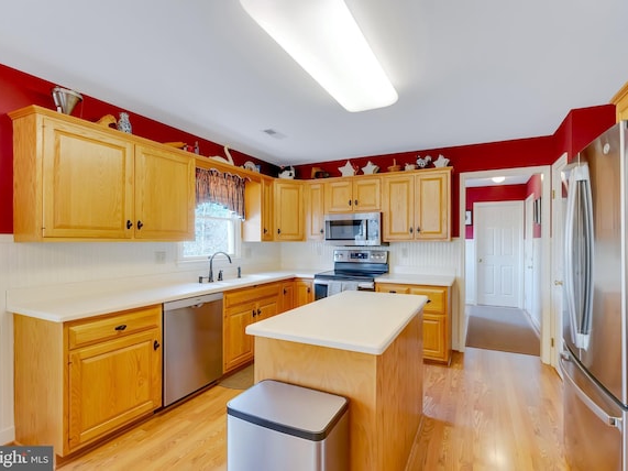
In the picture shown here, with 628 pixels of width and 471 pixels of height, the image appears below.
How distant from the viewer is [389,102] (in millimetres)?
2294

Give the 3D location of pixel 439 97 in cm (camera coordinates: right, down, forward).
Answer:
(98, -108, 246)

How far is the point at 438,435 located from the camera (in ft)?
7.11

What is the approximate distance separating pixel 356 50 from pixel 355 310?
4.69 feet

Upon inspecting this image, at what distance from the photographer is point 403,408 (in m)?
1.77

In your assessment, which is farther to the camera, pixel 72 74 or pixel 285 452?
pixel 72 74

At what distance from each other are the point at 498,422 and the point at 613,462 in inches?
43.0

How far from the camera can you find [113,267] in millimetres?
2709

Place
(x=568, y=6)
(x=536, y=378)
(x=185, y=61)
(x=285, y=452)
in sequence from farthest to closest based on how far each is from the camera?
(x=536, y=378)
(x=185, y=61)
(x=568, y=6)
(x=285, y=452)

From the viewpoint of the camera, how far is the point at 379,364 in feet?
4.45

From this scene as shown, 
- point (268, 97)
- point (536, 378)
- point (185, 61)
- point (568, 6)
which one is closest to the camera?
point (568, 6)

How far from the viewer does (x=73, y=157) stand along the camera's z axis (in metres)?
2.19

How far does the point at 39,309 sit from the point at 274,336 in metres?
1.59

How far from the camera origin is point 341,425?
1294 millimetres

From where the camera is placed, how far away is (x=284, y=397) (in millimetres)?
1372

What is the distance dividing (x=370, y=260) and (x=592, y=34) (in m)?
2.94

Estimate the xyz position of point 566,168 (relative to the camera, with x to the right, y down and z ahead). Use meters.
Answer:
(1.44, -0.38, 1.75)

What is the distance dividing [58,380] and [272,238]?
8.46 feet

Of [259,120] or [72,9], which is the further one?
[259,120]

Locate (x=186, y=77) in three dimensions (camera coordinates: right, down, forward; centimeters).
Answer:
(-87, -109, 225)

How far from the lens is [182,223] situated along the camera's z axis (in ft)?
9.70

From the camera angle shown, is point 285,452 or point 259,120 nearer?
point 285,452

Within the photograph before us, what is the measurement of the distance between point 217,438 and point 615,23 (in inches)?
132
